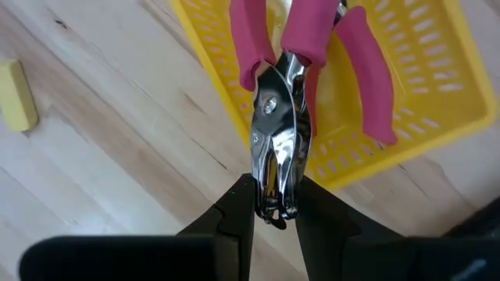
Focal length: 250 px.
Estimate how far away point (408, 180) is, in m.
0.184
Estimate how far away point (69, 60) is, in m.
0.207
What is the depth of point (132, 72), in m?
0.201
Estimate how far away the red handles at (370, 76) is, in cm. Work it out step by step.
True span: about 1.7 cm
Opposite edges: (357, 80), (389, 71)
Span in pixels = sqrt((389 - 357)^2 + (80 - 71)^2) = 33 px
Distance = focal length * true span / span in pixels = 250 * 1.7 / 33 = 12.9 cm
